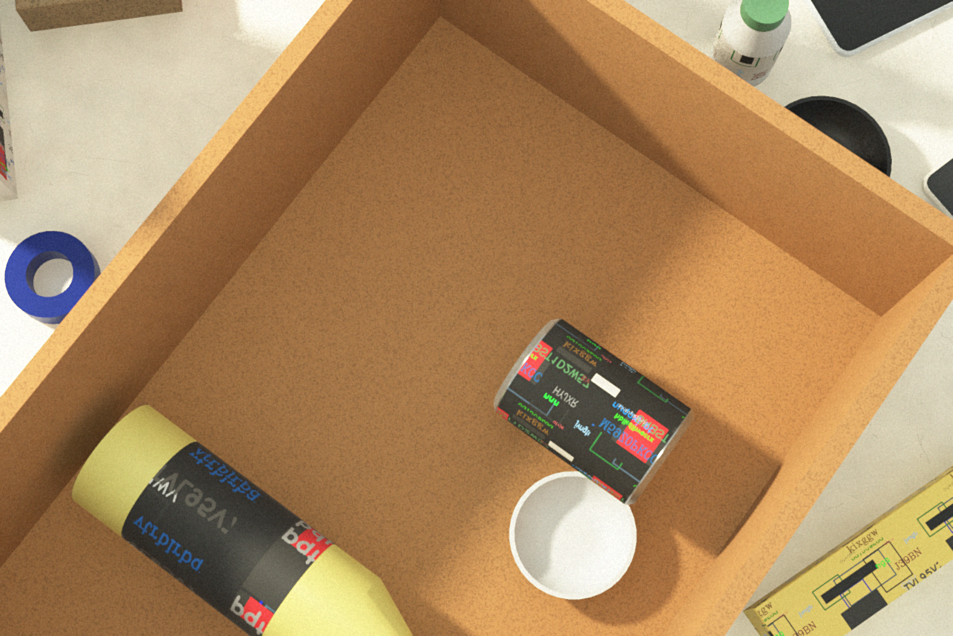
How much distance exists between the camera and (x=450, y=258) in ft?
3.39

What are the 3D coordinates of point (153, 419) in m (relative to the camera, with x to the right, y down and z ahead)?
(-0.203, 0.064, 0.949)

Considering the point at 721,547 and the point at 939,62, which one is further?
the point at 939,62

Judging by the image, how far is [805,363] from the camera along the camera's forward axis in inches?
40.10

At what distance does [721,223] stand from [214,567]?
0.41 metres

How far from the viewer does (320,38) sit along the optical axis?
2.928 feet

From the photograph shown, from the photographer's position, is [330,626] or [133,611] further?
[133,611]

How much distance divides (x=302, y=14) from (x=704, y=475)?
0.43 metres

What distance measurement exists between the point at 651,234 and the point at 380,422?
22.7 cm

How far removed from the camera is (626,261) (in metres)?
1.03

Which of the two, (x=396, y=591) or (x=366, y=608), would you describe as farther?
(x=396, y=591)

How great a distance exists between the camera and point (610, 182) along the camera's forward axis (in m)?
1.05

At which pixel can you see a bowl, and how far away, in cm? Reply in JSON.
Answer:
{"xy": [572, 536], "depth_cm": 98.7}

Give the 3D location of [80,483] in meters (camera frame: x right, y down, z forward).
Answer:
(-0.245, 0.102, 0.932)

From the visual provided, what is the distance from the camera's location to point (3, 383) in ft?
3.33

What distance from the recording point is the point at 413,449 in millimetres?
1004

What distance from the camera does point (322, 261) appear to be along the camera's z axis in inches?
40.70

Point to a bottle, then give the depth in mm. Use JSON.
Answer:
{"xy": [752, 37], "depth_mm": 997}

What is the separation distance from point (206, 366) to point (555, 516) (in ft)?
0.84
